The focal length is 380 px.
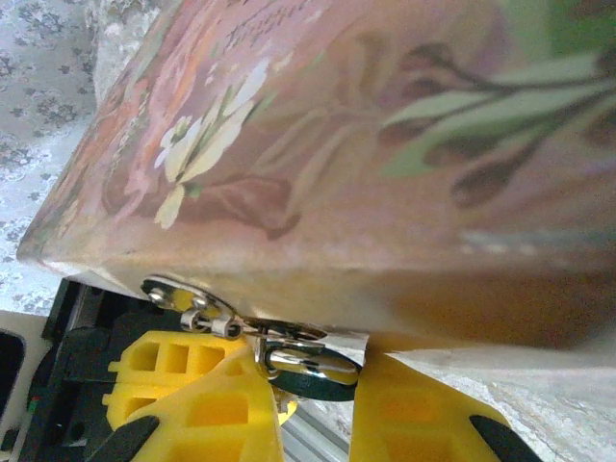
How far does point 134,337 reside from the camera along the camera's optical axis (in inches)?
5.62

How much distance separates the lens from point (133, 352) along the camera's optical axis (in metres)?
0.139

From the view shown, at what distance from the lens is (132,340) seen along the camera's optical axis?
142mm

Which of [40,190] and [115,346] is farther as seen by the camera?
[40,190]

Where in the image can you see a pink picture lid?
(337, 125)

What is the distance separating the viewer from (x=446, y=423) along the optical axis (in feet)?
0.198

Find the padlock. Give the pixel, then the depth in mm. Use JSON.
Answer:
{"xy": [319, 388], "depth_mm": 73}

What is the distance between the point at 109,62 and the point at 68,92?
138 millimetres

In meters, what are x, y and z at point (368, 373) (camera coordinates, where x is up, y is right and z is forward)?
(-0.029, 0.012, 0.077)

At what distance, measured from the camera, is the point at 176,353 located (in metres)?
0.141

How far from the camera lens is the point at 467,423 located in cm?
6.1

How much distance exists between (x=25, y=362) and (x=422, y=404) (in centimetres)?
15.0

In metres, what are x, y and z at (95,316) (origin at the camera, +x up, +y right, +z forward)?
(-0.038, -0.095, 0.166)

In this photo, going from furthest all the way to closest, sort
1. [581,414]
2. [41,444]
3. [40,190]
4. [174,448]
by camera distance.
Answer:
[40,190], [581,414], [41,444], [174,448]

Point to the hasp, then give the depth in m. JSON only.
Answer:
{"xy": [183, 294], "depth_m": 0.075}

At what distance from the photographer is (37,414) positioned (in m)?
0.134

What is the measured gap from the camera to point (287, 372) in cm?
8.0

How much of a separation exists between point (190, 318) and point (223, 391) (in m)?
0.018

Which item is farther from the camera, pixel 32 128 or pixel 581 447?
pixel 32 128

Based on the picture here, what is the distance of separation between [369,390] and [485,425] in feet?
0.068
